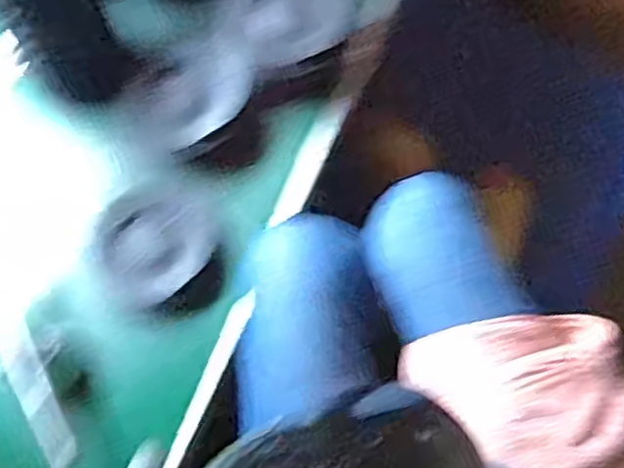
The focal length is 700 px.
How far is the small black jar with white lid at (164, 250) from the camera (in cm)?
67.0
